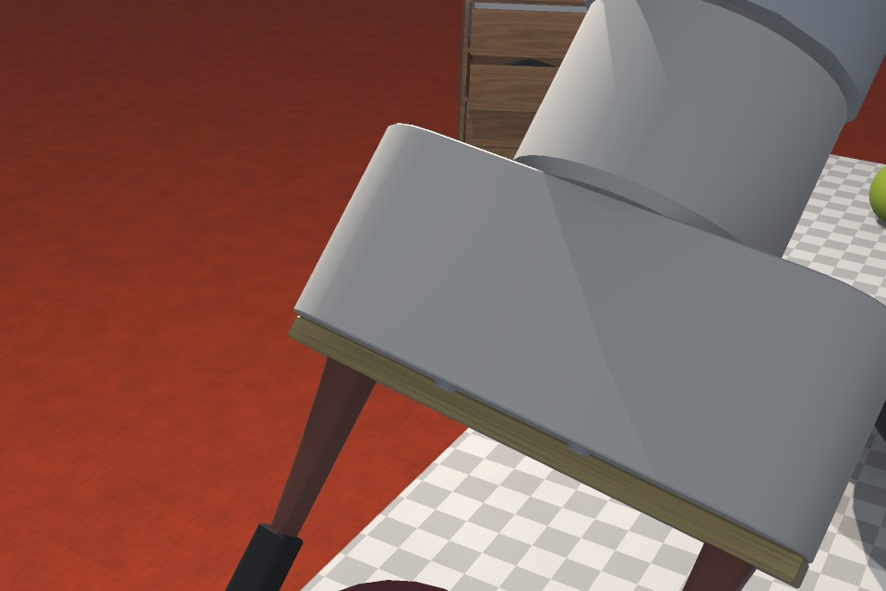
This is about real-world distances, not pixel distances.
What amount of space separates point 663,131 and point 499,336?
0.183ft

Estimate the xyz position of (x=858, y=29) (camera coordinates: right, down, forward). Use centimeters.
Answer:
(9.2, -5.9, 25.0)

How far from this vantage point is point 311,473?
27.7 cm

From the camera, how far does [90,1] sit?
5016mm

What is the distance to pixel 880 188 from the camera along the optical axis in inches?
40.89

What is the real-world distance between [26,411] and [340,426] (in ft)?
6.026

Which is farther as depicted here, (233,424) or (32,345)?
(32,345)

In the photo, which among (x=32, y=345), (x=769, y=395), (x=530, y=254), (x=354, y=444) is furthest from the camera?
(x=32, y=345)

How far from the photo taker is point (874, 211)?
1058 millimetres

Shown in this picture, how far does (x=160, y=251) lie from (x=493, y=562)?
83.83 inches

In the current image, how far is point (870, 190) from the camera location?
3.465 ft

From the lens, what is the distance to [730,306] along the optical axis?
23.0 cm

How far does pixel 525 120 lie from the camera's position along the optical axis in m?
2.925

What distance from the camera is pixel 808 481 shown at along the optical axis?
0.222 m

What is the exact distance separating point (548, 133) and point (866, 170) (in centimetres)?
104.9

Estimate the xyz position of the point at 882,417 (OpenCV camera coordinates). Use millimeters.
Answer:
(260, 72, 669)

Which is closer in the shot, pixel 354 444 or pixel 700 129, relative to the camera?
pixel 700 129

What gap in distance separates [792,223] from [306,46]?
14.156ft

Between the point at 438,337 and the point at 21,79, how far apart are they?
12.916 feet

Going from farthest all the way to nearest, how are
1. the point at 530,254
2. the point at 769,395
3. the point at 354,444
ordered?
the point at 354,444, the point at 530,254, the point at 769,395

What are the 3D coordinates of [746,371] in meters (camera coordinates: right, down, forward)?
(0.060, 0.015, 0.225)

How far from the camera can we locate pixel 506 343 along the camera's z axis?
0.801 feet
